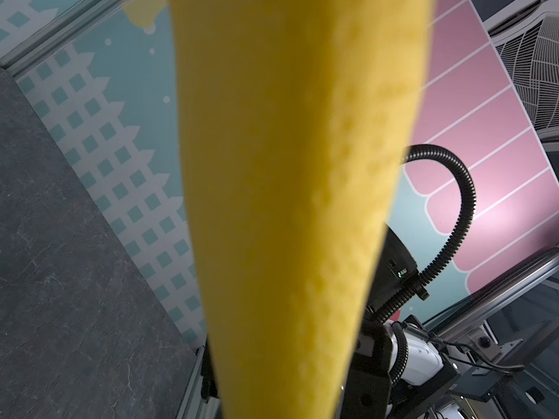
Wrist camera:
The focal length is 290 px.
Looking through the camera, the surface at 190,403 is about 7.0 centimeters away.
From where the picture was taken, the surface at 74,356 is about 38.6 centimeters away.
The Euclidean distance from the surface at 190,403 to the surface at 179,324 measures 70.7 centimeters.
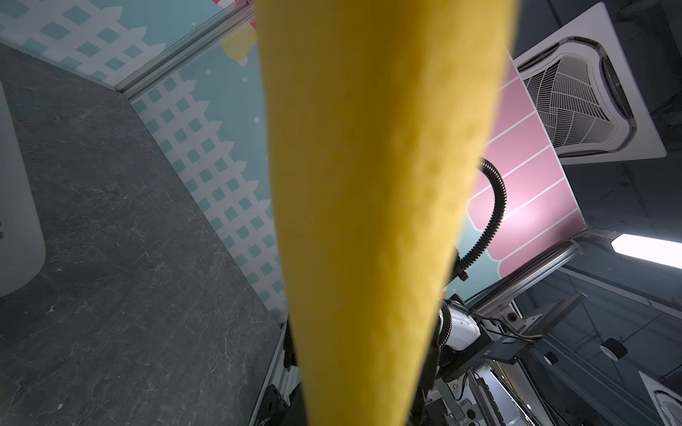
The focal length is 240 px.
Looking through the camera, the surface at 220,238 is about 68.3 centimeters away.
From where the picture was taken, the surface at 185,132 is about 65.6 centimeters away.
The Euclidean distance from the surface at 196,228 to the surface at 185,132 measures 27.0 centimeters.
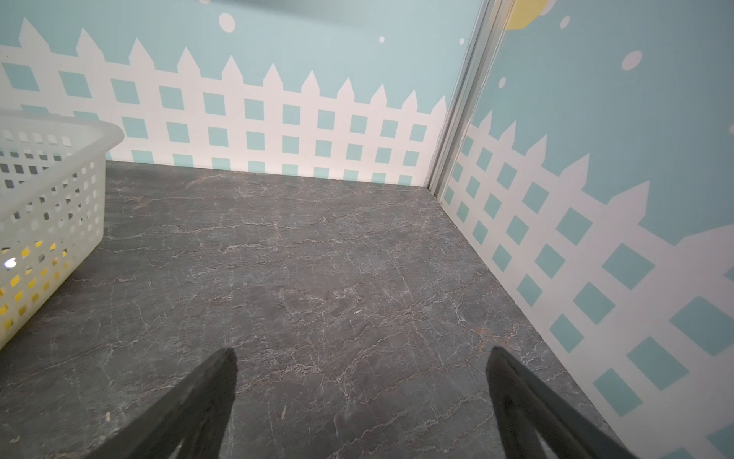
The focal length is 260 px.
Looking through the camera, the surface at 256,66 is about 39.9 centimeters away.
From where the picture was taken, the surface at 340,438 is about 17.4 centimeters away.
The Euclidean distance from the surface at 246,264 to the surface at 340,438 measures 17.8 centimeters.
